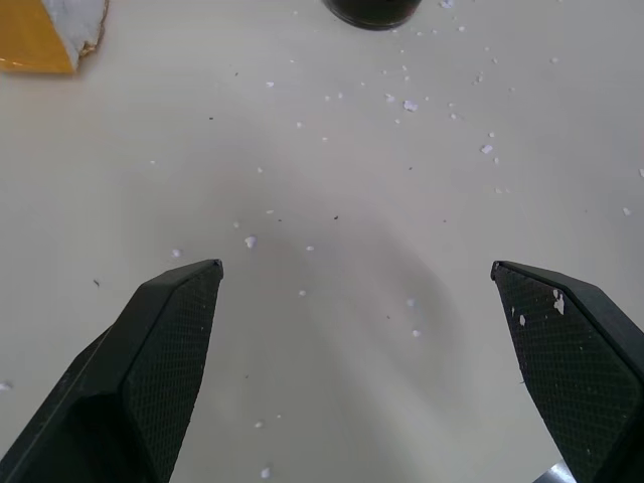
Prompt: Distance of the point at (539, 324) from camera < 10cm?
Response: yes

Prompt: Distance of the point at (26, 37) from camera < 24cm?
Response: yes

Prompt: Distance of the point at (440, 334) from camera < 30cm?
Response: yes

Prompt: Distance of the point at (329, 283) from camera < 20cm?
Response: yes

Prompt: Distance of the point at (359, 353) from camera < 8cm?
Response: no

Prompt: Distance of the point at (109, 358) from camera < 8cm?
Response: yes

